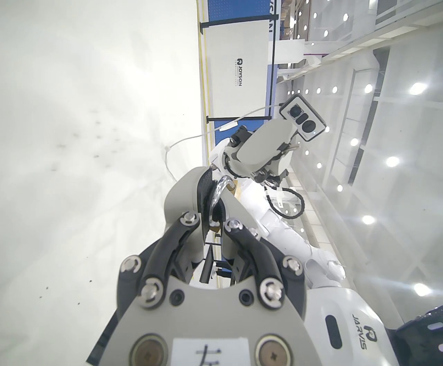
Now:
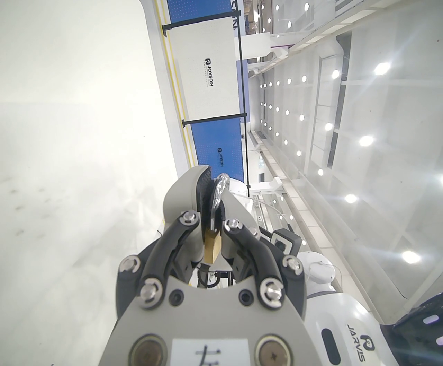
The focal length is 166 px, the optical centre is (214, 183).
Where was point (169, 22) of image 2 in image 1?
[207, 20]
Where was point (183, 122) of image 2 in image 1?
[207, 119]
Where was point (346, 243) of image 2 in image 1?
[356, 265]
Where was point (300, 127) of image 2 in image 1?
[324, 139]
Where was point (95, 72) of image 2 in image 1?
[158, 47]
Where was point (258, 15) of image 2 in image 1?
[294, 21]
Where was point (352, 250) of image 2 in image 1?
[362, 274]
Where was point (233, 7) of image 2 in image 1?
[270, 11]
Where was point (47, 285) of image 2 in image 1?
[103, 207]
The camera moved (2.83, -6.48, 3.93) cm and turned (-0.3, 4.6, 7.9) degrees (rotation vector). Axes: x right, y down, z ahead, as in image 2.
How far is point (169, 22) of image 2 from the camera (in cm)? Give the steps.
In image 1: (207, 20)
Lens distortion: too large to triangulate
Depth ≈ 231.3 cm
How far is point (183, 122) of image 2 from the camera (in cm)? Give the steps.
In image 1: (207, 119)
Lens distortion: small
With the camera's turn undone = (207, 119) rotated by (0.3, -4.6, -7.9) degrees = (185, 120)
Shift in x = 185 - 183 = 2 px, too small to triangulate
Depth ≈ 308.5 cm
